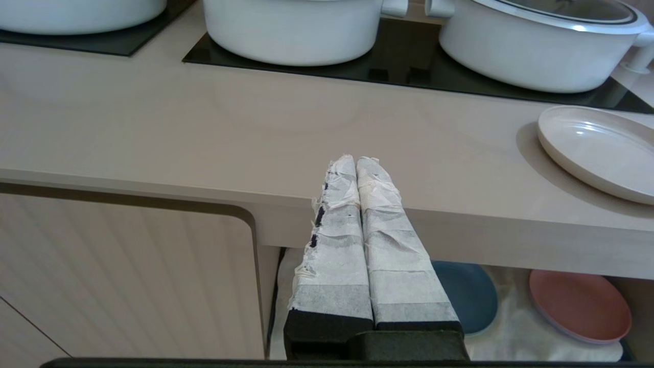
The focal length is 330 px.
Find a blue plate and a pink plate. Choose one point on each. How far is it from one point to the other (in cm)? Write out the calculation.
Blue plate: pixel (468, 285), depth: about 76.7 cm
Pink plate: pixel (580, 302), depth: about 75.2 cm
Difference in the image plane: about 25.2 cm
Depth difference = 76.7 - 75.2 = 1.5 cm
Distance = sqrt(difference in the image plane^2 + depth difference^2) = sqrt(25.2^2 + 1.5^2) = 25.2 cm
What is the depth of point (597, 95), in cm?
59.3
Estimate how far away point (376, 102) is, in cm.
49.6
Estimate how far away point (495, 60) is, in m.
0.561
